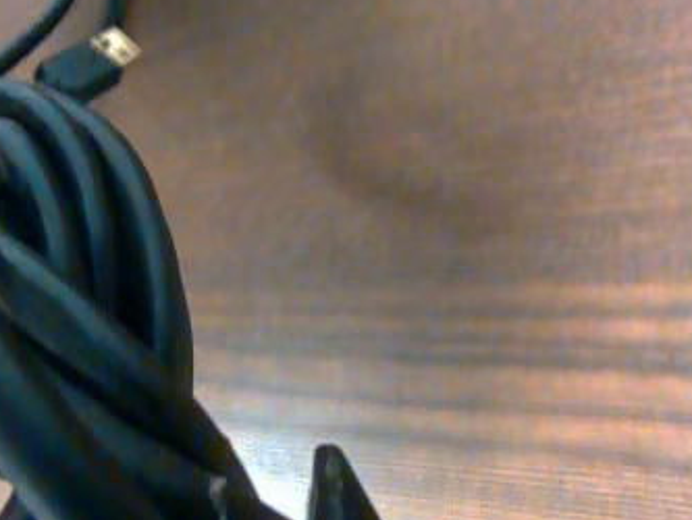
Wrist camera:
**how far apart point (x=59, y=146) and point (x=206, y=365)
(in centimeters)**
11.9cm

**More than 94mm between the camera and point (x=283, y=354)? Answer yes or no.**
yes

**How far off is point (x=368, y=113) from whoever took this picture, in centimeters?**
17.4cm

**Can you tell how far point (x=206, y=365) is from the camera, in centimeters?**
20.9cm

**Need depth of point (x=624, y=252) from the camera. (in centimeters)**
14.2cm

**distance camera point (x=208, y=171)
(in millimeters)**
206mm

